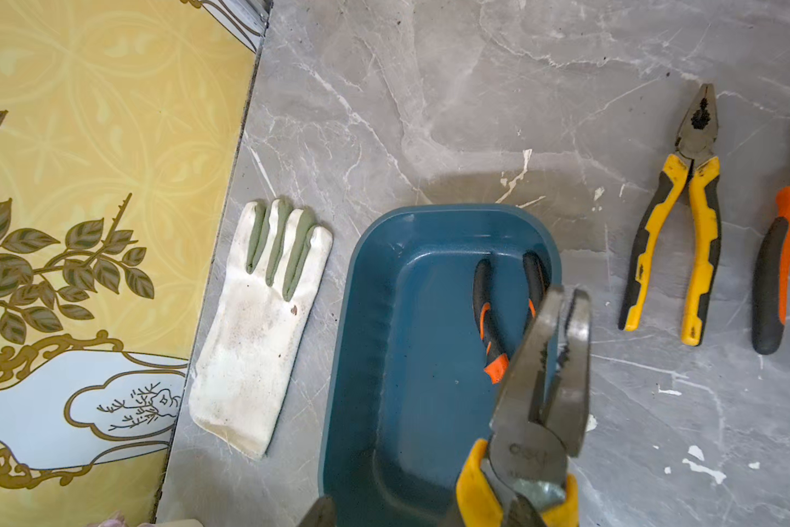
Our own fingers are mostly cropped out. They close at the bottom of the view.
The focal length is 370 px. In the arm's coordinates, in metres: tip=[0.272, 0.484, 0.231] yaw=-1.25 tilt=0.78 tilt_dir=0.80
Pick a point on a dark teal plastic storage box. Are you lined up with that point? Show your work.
Dark teal plastic storage box: at (360, 374)
Spot straight below the gripper: (530, 434)
Gap right in the image ≈ -0.132 m
Gap up in the image ≈ 0.042 m
Image right, in the arm's axes = (cos(yaw), sin(yaw)) = (cos(-1.25), sin(-1.25)) = (0.315, -0.949)
Image up, in the arm's axes = (-sin(yaw), cos(yaw)) = (0.949, 0.315)
Move = gap right × image right + gap up × image up = -0.132 × (0.315, -0.949) + 0.042 × (0.949, 0.315) = (-0.002, 0.138) m
Target = tip + move = (0.272, 0.484) + (-0.002, 0.138) = (0.270, 0.622) m
Distance to move = √((-0.002)² + 0.138²) = 0.138 m
Lined up (within 0.02 m)? 0.138 ≥ 0.02, so no
